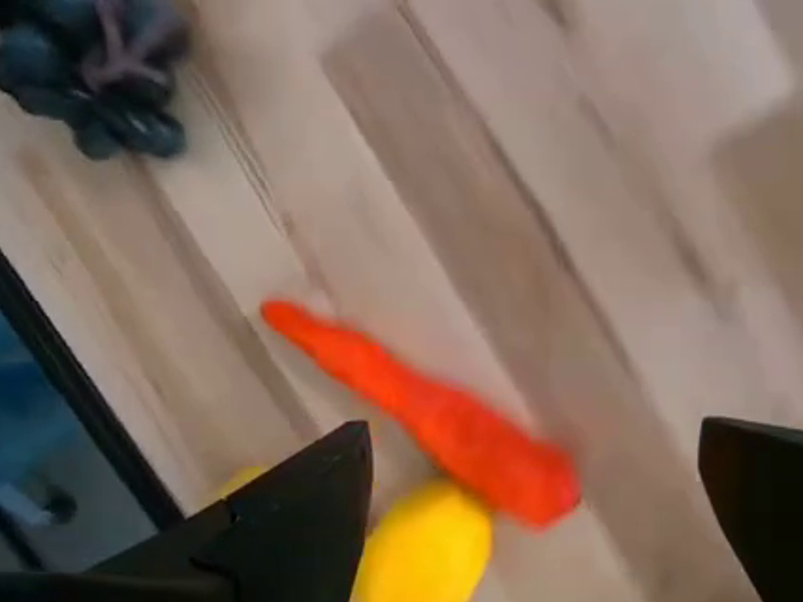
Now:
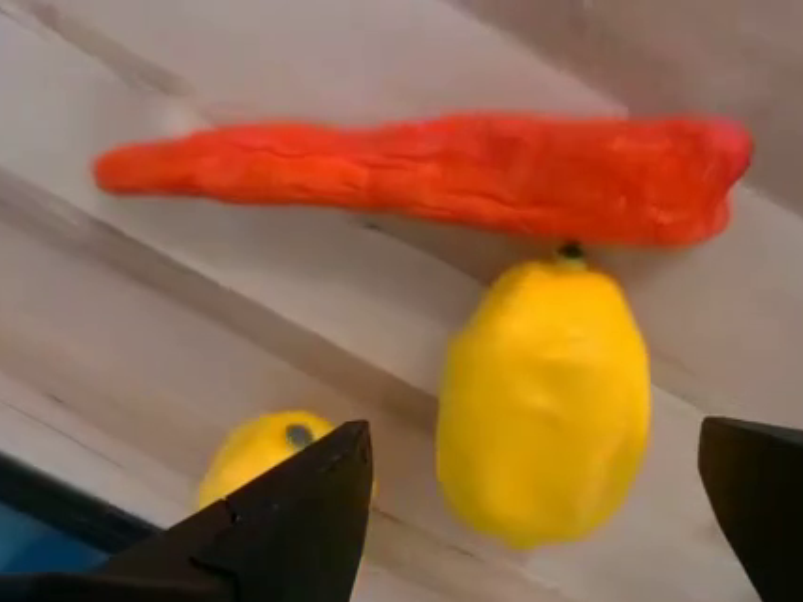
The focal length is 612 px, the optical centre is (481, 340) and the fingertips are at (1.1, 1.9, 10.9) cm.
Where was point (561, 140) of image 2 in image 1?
[497, 444]
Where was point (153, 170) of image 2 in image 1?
[294, 327]
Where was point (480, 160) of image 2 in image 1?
[455, 430]
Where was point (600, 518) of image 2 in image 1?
out of view
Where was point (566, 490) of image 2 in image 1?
out of view
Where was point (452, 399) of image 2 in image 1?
[380, 533]
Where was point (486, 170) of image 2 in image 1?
[456, 436]
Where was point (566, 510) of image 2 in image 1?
out of view
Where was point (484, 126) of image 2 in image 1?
[467, 413]
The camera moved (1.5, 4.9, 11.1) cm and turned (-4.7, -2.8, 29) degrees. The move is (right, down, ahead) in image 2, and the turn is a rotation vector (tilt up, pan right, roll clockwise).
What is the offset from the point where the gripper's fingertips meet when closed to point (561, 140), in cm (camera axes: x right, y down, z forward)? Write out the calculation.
In image 1: (497, 444)
Lens distortion: small
Corrected for the turn = (497, 444) rotated by (4.7, 2.8, -29) degrees = (561, 367)
Disparity in y = 367 - 140 = 227 px
Pixels from centre = 367 - 340 = 27 px
Depth = (focal length × move down - pixels from centre × move ahead) / disparity = (612 × 4.9 - 27 × 11.1) / 227 = (2998.8 - 299.7) / 227 = 2699.1 / 227 = 11.9 cm
Right of the camera = (x - centre x) × depth / focal length = (561 - 481) × 11.9 / 612 = 1.6 cm
Down from the camera = (y - centre y) × depth / focal length = (140 - 340) × 11.9 / 612 = -3.9 cm
From the fingertips = (right, down, depth) - fingertips = (1.6, -3.9, 11.9) - (1.1, 1.9, 10.9) = (0.5, -5.8, 1.0) cm
Between the fingers? no
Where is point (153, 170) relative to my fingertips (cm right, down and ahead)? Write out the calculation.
In image 1: (294, 327)
Lens distortion: small
Corrected for the turn = (294, 327) rotated by (4.7, 2.8, -29) degrees = (330, 363)
Disparity in y = 363 - 170 = 193 px
Pixels from centre = 363 - 340 = 23 px
Depth = (focal length × move down - pixels from centre × move ahead) / disparity = (612 × 4.9 - 23 × 11.1) / 193 = (2998.8 - 255.3) / 193 = 2743.5 / 193 = 14.2 cm
Right of the camera = (x - centre x) × depth / focal length = (153 - 481) × 14.2 / 612 = -7.6 cm
Down from the camera = (y - centre y) × depth / focal length = (170 - 340) × 14.2 / 612 = -3.9 cm
From the fingertips = (right, down, depth) - fingertips = (-7.6, -3.9, 14.2) - (1.1, 1.9, 10.9) = (-8.7, -5.8, 3.3) cm
Between the fingers? no
